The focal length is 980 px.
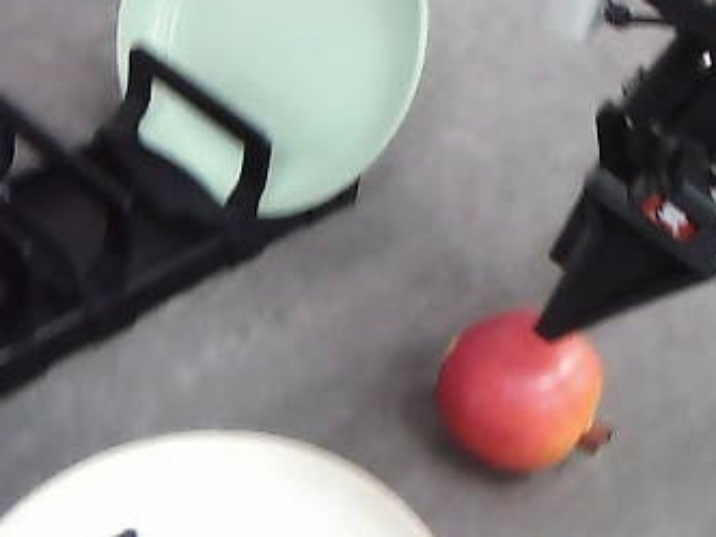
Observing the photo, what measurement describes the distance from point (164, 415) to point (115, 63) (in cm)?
29.2

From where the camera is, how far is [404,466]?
1.610ft

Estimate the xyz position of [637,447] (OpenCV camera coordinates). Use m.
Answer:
(0.153, 0.098, 0.521)

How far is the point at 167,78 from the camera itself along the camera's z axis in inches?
22.30

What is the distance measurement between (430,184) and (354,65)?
116 millimetres

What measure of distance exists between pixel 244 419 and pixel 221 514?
0.200ft

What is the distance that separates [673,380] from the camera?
56.1 cm

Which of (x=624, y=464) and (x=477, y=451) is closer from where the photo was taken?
(x=477, y=451)

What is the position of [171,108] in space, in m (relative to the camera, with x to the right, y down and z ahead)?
(-0.107, -0.092, 0.592)

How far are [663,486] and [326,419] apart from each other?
0.599ft

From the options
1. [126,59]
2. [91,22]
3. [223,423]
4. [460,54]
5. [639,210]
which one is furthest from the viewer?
[460,54]

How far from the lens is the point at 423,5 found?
520 millimetres

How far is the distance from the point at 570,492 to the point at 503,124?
1.030 feet

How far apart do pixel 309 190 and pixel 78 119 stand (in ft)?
0.567

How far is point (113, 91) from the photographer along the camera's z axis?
66.4 centimetres

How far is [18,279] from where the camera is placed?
459 millimetres

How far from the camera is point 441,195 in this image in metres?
0.647

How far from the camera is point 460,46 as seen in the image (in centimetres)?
77.9

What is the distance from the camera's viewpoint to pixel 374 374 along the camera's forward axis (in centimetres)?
53.1

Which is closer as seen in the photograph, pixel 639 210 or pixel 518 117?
pixel 639 210

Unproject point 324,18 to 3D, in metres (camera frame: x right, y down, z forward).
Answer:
(-0.018, -0.143, 0.576)

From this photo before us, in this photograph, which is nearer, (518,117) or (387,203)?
(387,203)

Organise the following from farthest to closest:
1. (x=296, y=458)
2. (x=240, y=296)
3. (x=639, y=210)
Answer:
(x=240, y=296)
(x=296, y=458)
(x=639, y=210)
